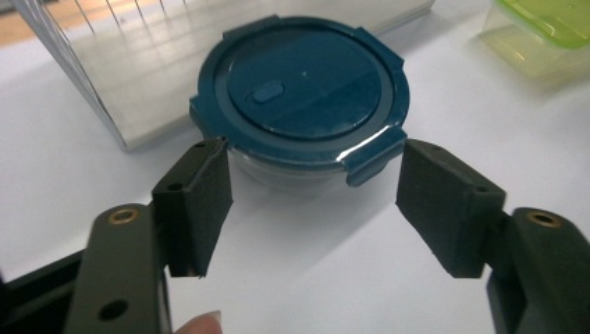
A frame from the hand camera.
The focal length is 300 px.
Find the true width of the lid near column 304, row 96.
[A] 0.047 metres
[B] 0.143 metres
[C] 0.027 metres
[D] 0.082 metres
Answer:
[B] 0.143 metres
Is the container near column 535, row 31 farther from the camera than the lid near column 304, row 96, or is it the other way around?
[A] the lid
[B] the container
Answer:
[B] the container
